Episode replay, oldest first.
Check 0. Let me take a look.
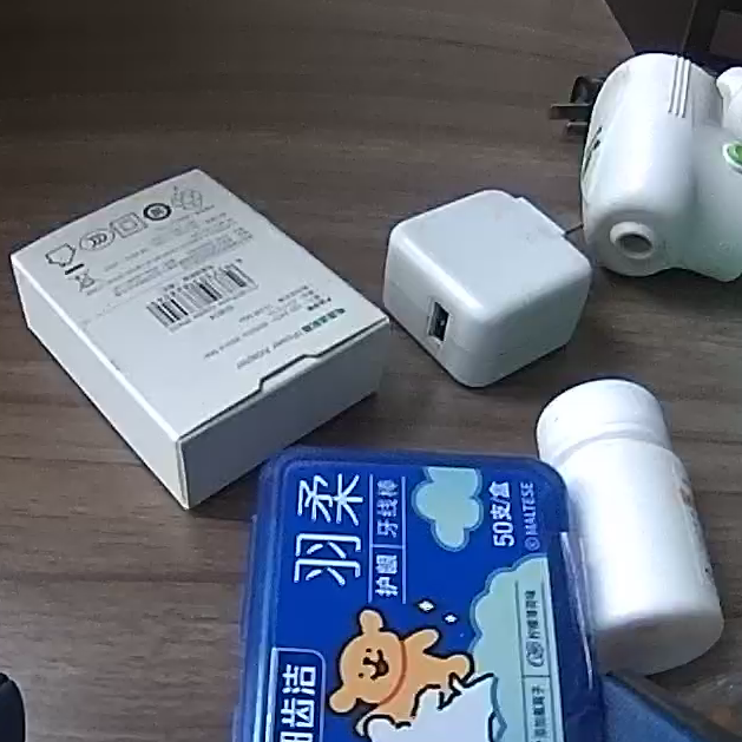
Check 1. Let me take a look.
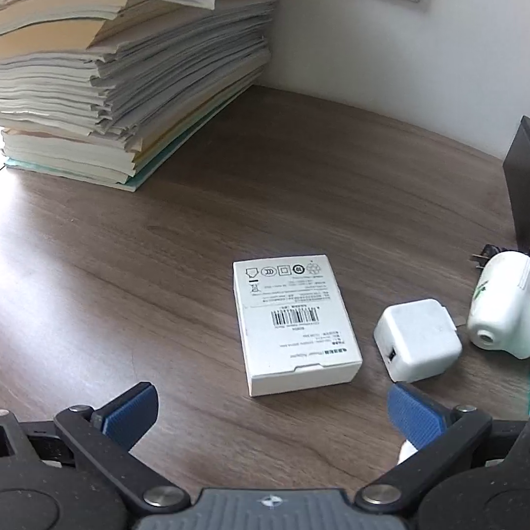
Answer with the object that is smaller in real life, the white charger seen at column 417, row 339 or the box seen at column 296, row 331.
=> the white charger
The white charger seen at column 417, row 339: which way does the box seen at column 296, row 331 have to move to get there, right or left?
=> right
